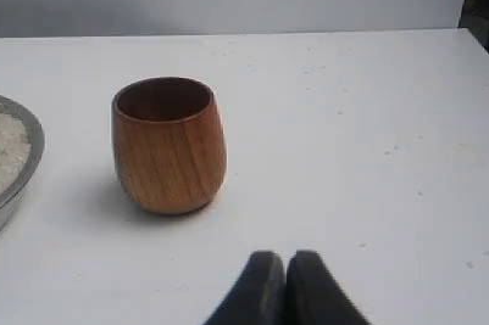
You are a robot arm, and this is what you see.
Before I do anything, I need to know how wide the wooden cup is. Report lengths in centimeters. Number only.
7.3
